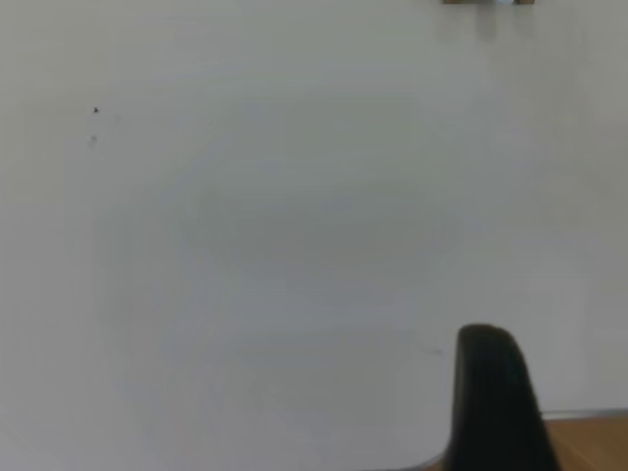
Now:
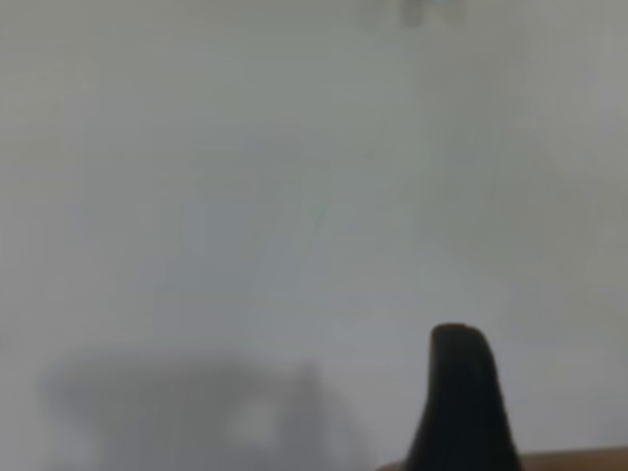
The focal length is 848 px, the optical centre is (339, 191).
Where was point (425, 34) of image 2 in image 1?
[498, 45]
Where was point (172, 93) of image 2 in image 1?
[275, 103]
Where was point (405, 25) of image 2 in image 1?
[478, 40]
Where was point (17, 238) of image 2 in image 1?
[142, 223]
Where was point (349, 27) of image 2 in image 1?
[428, 44]
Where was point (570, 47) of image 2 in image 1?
out of view
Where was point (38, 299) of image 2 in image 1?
[158, 273]
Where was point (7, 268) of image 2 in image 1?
[133, 248]
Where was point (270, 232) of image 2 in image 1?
[364, 213]
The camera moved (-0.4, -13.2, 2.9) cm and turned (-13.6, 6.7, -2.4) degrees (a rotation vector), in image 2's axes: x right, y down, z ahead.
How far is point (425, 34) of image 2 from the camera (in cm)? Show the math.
In image 1: (498, 45)
Lens distortion: small
With the camera's turn undone = (498, 45) rotated by (13.6, -6.7, 2.4) degrees = (415, -166)
Shift in y = -166 − 34 = -200 px
Pixels from centre = -166 − 191 = -357 px
Depth = (focal length × move down − pixels from centre × move ahead) ÷ shift = (848 × (-13.2) − (-357) × 2.9) ÷ (-200) = (-11193.6 − (-1035.3)) ÷ (-200) = -10158.3 ÷ (-200) = 50.8 cm
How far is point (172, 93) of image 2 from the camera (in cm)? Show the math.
In image 1: (275, 103)
Lens distortion: small
With the camera's turn undone = (275, 103) rotated by (13.6, -6.7, 2.4) degrees = (175, -118)
Shift in y = -118 − 93 = -211 px
Pixels from centre = -118 − 191 = -309 px
Depth = (focal length × move down − pixels from centre × move ahead) ÷ shift = (848 × (-13.2) − (-309) × 2.9) ÷ (-211) = (-11193.6 − (-896.1)) ÷ (-211) = -10297.5 ÷ (-211) = 48.8 cm
